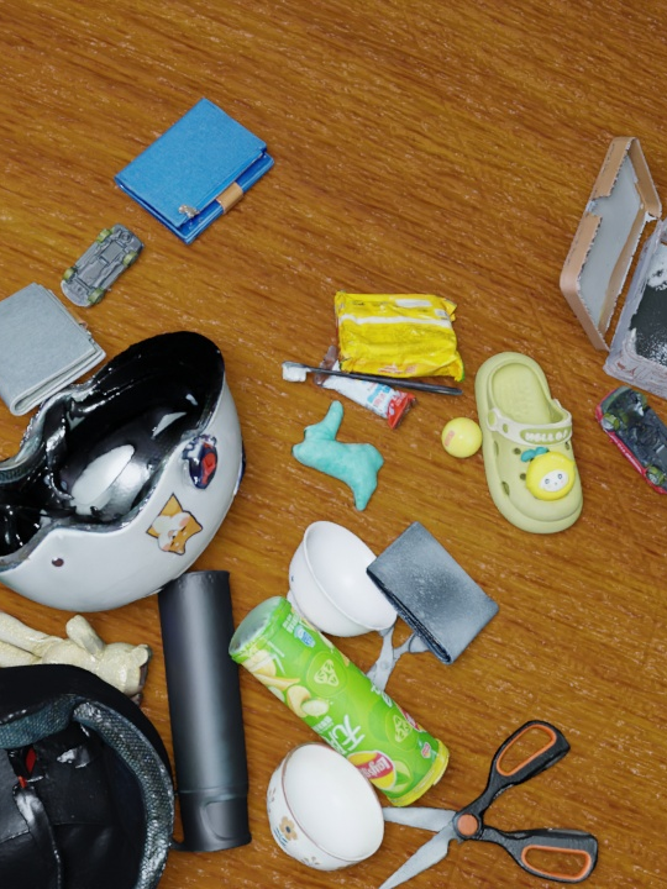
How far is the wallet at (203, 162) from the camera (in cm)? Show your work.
Opposite edges: (149, 213), (245, 128)
Physical size parallel to the image plane ≈ 13.1 cm
Size in pixels = √((245 − 149)² + (213 − 128)²) = 128 px
Focal length ≈ 1130 px
Depth = focal length × physical size / size in pixels = 1130 × 13.1 / 128 = 115.6 cm
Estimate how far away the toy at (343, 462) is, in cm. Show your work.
Opposite edges: (305, 428), (376, 486)
Physical size parallel to the image plane ≈ 9.1 cm
Size in pixels = √((376 − 305)² + (486 − 428)²) = 92 px
Depth = focal length × physical size / size in pixels = 1130 × 9.1 / 92 = 111.8 cm
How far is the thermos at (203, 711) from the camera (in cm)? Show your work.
Opposite edges: (198, 570), (215, 851)
Physical size parallel to the image plane ≈ 25.4 cm
Size in pixels = √((215 − 198)² + (851 − 570)²) = 282 px
Depth = focal length × physical size / size in pixels = 1130 × 25.4 / 282 = 101.8 cm
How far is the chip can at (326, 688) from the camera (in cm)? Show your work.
Opposite edges: (244, 616), (431, 786)
Physical size parallel to the image plane ≈ 22.7 cm
Size in pixels = √((431 − 244)² + (786 − 616)²) = 253 px
Depth = focal length × physical size / size in pixels = 1130 × 22.7 / 253 = 101.4 cm
